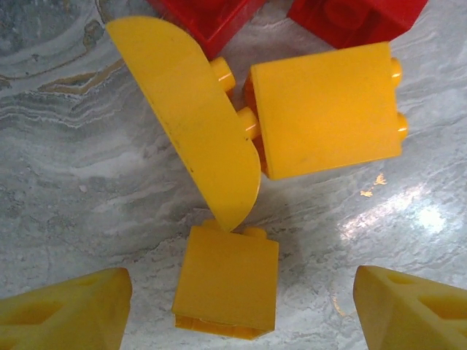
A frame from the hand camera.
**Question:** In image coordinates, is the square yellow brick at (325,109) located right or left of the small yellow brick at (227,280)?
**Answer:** right

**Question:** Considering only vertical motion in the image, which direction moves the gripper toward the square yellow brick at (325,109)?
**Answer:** up

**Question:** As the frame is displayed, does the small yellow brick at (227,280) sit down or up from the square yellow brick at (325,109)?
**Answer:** down

